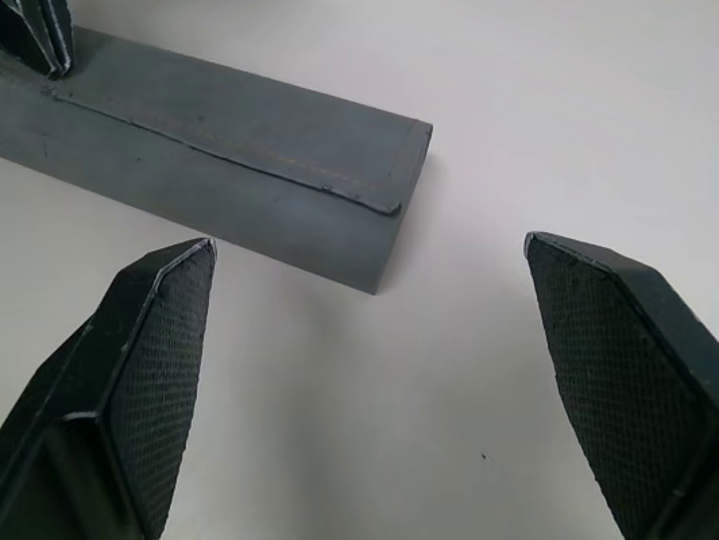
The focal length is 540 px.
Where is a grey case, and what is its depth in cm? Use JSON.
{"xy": [301, 176], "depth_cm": 16.2}
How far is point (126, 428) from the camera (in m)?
0.061
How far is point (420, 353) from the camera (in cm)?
15.6
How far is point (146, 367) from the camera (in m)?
0.067
